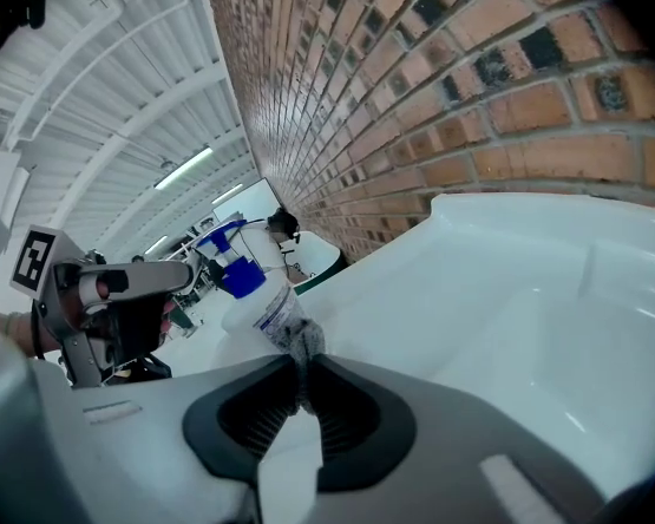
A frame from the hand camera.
> Which is farther out, the spot at pixel (247,111) or the spot at pixel (156,168)?
The spot at pixel (156,168).
> dist the spot at pixel (156,168) to the spot at pixel (242,372)?
Approximately 3.80 m.
> Out of the spot at pixel (372,287) and the spot at pixel (163,196), which is closer in?
The spot at pixel (372,287).
> Is the spot at pixel (207,211) nearer the camera than the spot at pixel (201,166), or is it the reverse?
The spot at pixel (201,166).
> How far off is the spot at pixel (242,372) from whoever took this picture?
Approximately 0.07 m.
> Let me check the distance from the spot at pixel (163,196) to the spot at pixel (372,287).
Approximately 4.62 m.
> Estimate the distance that separates the spot at pixel (207,211) and the spot at pixel (201,166).
Approximately 1.04 m.
